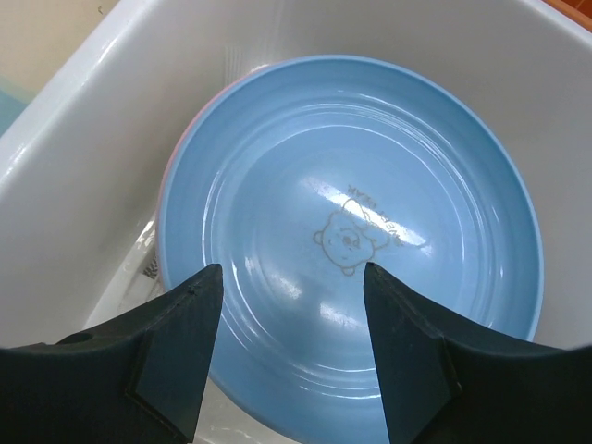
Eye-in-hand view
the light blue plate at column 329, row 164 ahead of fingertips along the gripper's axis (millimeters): 78
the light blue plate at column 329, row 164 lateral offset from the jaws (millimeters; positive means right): 20
